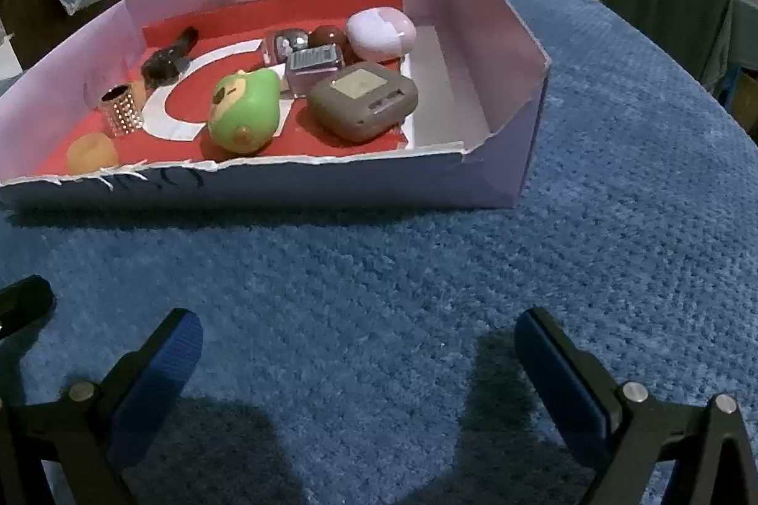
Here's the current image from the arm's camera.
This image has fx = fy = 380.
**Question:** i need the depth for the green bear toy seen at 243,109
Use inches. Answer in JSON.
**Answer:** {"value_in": 7}

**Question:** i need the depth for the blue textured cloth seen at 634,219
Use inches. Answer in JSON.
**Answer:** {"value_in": 6}

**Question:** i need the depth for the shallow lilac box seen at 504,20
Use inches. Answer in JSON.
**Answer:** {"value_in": 6}

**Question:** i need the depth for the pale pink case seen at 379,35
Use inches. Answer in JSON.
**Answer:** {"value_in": 9}

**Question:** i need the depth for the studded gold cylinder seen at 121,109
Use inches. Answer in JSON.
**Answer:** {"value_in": 8}

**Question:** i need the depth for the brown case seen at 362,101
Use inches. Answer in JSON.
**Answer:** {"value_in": 7}

